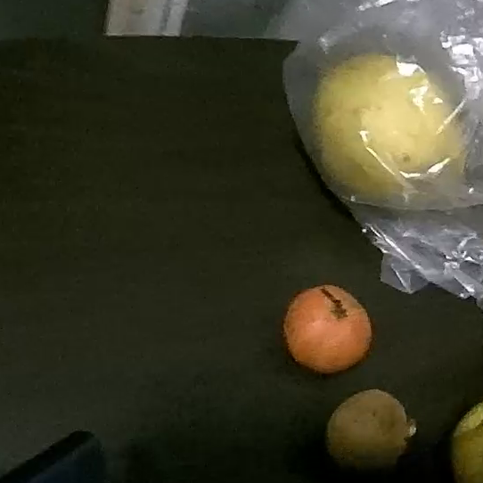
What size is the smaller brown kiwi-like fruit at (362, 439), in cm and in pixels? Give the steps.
Actual span ≈ 2.8 cm
Endpoints: (340, 467), (397, 399)
Span in the image = sqrt((397 - 340)^2 + (467 - 399)^2) = 89 px
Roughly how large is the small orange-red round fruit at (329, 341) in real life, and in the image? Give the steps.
Actual span ≈ 3.0 cm
Endpoints: (315, 286), (338, 373)
Span in the image = sqrt((338 - 315)^2 + (373 - 286)^2) = 90 px
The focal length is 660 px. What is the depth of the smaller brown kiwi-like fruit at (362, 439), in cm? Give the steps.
Depth = focal length * actual span / span in the image = 660 * 2.8 / 89 = 20.8 cm
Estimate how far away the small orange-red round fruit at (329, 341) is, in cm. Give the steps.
Depth = focal length * actual span / span in the image = 660 * 3.0 / 90 = 22.0 cm
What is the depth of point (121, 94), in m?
0.264
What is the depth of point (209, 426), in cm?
20.7
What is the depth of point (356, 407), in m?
0.205
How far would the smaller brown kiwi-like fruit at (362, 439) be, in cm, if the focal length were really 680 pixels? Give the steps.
Depth = focal length * actual span / span in the image = 680 * 2.8 / 89 = 21.4 cm
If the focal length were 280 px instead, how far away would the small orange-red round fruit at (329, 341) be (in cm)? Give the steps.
Depth = focal length * actual span / span in the image = 280 * 3.0 / 90 = 9.3 cm
